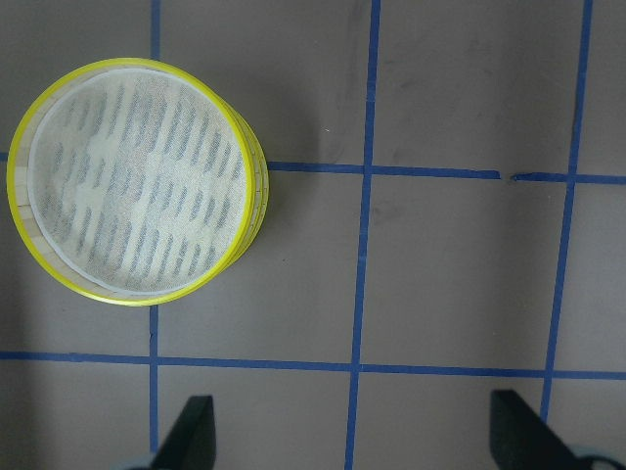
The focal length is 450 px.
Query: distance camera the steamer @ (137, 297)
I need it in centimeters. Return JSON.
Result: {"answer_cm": 42.5}
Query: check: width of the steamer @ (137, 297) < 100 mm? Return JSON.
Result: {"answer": false}
